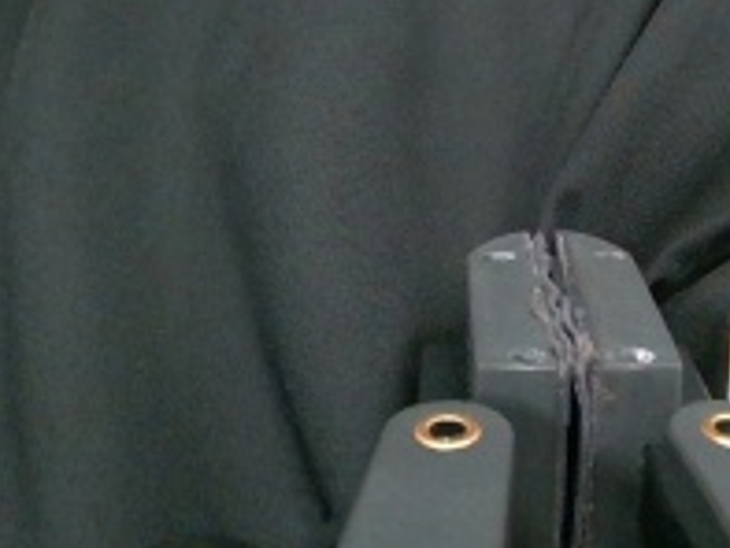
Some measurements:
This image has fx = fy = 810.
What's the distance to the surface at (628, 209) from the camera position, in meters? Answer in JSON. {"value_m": 0.119}
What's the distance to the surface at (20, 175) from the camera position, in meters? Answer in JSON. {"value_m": 0.194}
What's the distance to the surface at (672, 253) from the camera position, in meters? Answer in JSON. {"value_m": 0.112}
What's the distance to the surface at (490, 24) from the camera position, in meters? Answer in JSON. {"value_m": 0.158}
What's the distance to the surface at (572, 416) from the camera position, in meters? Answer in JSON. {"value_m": 0.077}
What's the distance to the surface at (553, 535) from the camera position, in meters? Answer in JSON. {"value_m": 0.079}
